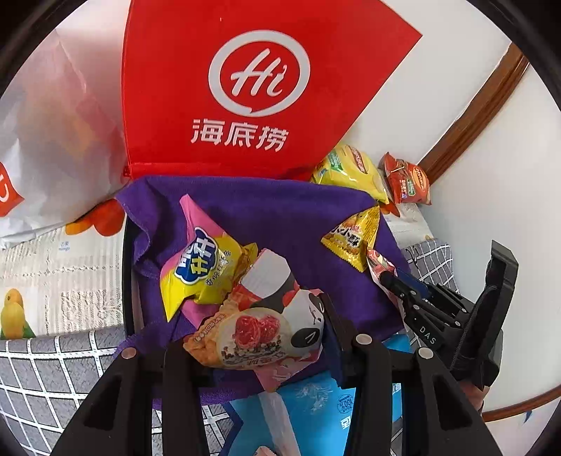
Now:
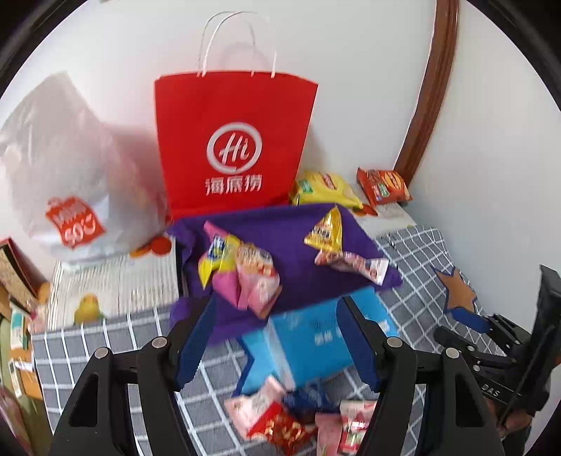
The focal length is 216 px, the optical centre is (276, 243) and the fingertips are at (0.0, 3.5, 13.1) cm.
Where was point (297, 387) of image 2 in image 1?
out of view
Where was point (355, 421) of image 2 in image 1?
out of view
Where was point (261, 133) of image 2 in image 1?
[311, 61]
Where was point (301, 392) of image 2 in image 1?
out of view
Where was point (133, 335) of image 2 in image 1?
[65, 370]
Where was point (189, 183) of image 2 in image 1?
[167, 120]
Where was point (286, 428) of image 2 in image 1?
out of view
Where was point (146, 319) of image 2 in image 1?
[81, 352]
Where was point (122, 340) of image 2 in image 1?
[53, 375]
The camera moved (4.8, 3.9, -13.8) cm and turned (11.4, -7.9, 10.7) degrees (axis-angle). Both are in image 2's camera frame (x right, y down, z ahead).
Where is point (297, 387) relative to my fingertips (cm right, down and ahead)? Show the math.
Match in image 1: out of view, so can't triangulate
Depth by eye ~ 18.4 cm
Right of the camera ~ 2.2 cm
Down from the camera ~ 14.7 cm
Offset = (right, down, depth) - fingertips = (2.2, 14.7, 18.4) - (0.0, 3.5, 13.1) = (2.2, 11.2, 5.3) cm
Would closing now pinch that exact spot? no
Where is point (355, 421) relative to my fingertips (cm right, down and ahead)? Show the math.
Match in image 1: out of view, so can't triangulate
Depth by eye ~ 18.0 cm
Right of the camera ~ 9.5 cm
Down from the camera ~ 21.4 cm
Offset = (right, down, depth) - fingertips = (9.5, 21.4, 18.0) - (0.0, 3.5, 13.1) = (9.5, 17.9, 4.9) cm
Would closing now pinch that exact spot? no
